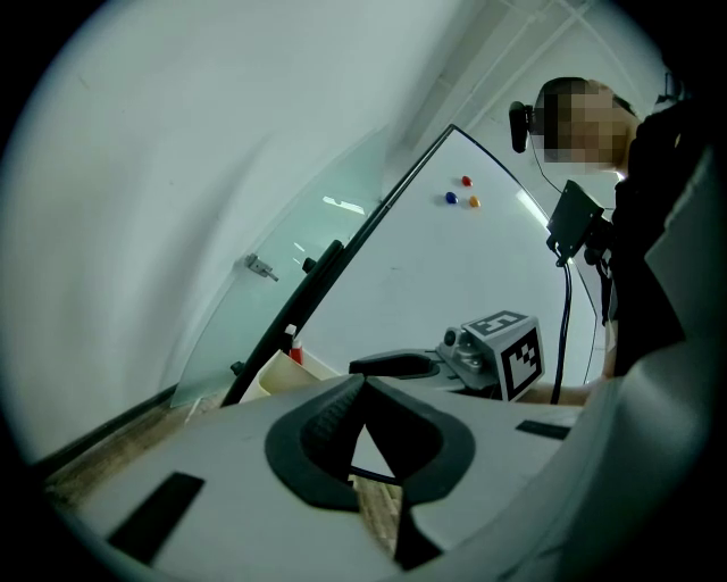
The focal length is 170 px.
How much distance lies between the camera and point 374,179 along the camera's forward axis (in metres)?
1.26

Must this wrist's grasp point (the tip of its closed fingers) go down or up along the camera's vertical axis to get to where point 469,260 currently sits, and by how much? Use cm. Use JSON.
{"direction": "up", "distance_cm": 11.0}

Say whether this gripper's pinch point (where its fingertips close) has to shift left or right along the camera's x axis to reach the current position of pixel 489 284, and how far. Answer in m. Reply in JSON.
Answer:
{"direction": "right", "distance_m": 0.246}

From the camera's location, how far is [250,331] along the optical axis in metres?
0.85

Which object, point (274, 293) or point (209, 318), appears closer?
point (209, 318)

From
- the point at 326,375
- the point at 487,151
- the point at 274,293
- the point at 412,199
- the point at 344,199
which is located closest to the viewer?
the point at 326,375

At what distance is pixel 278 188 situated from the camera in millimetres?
629

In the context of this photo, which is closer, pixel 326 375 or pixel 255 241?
pixel 326 375

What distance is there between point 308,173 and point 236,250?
0.51 meters

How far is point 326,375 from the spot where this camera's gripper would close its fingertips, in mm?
152

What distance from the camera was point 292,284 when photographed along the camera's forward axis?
95.8 cm

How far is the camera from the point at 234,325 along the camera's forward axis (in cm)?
78.2

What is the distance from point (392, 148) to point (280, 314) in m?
2.07

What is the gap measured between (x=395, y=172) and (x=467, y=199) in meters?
1.57

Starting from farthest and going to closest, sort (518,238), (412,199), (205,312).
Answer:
(205,312) > (518,238) > (412,199)

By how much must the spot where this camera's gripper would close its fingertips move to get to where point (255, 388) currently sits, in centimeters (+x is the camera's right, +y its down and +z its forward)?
(-11.1, 4.0, 2.5)

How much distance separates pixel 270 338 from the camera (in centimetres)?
21.3

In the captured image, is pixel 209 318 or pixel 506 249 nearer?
pixel 506 249

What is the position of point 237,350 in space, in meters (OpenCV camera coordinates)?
(-0.721, 0.351, 0.833)

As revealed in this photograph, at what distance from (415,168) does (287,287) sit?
0.87m

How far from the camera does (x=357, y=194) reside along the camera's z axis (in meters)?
1.16

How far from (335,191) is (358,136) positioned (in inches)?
15.30

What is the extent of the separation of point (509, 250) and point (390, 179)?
147.9 centimetres

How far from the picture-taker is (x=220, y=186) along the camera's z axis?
0.37 metres

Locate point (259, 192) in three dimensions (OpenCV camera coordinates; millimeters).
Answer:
(-394, -371, 545)

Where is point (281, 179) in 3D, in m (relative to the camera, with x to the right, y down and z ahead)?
(-0.340, -0.462, 0.601)

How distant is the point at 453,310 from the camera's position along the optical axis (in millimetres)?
280
